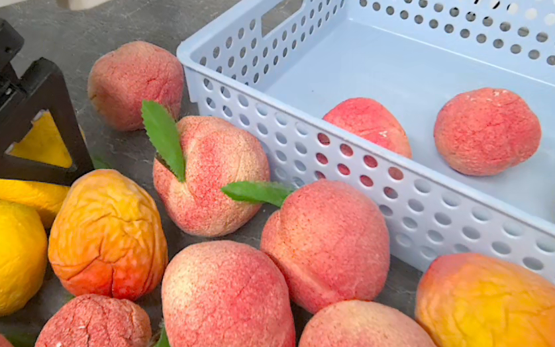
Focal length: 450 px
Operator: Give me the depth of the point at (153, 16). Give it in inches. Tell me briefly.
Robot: It's 19.5 inches away.
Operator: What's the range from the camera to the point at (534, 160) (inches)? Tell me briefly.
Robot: 13.6 inches, roughly.
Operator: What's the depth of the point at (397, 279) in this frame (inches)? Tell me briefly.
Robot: 11.0 inches or so.
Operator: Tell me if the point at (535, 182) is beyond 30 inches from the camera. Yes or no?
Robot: No
